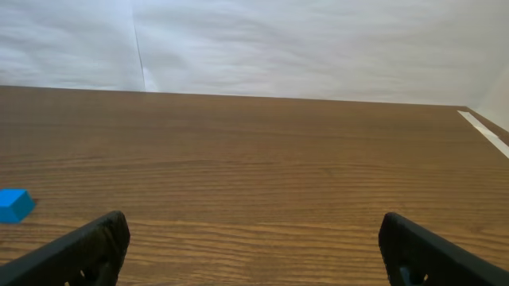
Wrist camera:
[INFO] the blue cube forward distance from tips along the approach axis: 147 mm
[INFO] side shift to align with the blue cube: left by 268 mm
